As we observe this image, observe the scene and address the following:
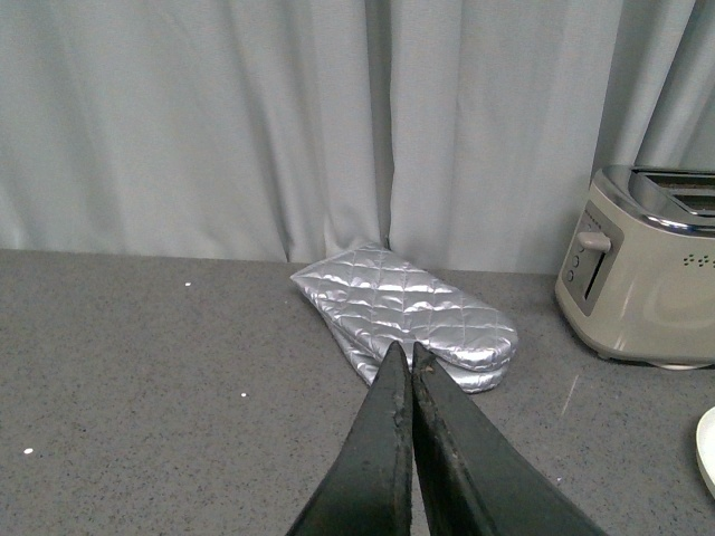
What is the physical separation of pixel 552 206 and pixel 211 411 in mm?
496

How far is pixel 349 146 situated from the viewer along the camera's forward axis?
0.57 meters

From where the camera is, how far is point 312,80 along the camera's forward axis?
0.54 meters

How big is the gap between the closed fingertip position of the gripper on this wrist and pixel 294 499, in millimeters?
316

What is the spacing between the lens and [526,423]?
1.437 feet

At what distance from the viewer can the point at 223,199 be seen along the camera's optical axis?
0.63 meters

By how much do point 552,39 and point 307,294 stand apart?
1.329 ft

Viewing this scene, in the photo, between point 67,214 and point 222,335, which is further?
point 67,214

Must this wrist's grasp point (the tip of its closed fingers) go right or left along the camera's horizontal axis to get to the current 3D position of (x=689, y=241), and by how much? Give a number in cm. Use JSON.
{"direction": "right", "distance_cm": 29.8}

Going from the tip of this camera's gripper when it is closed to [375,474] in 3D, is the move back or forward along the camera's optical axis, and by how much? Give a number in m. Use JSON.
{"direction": "back", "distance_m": 0.039}

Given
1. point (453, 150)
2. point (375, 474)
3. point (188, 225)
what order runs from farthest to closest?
1. point (188, 225)
2. point (453, 150)
3. point (375, 474)

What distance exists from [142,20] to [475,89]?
1.295 feet

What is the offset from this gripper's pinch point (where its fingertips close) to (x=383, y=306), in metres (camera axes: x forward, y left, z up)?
(0.438, -0.022, -0.020)

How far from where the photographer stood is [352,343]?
0.50 meters

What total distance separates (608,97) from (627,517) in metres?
0.46

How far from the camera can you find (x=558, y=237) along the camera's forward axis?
630 millimetres

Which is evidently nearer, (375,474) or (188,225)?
(375,474)

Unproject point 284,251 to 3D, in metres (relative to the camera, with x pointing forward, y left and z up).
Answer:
(0.677, 0.110, 0.035)

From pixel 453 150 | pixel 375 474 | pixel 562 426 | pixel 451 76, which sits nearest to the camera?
pixel 375 474

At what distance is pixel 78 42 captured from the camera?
52.3 centimetres

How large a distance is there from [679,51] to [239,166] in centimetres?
54.7

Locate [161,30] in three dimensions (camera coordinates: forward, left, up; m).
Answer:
(0.510, 0.226, 0.282)

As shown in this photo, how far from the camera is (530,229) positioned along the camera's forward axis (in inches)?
24.77

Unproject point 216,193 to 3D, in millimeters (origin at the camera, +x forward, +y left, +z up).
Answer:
(626, 198, 114)

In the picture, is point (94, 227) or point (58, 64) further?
point (94, 227)

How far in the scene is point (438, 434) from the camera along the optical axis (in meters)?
0.07

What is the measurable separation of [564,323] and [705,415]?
0.18 meters
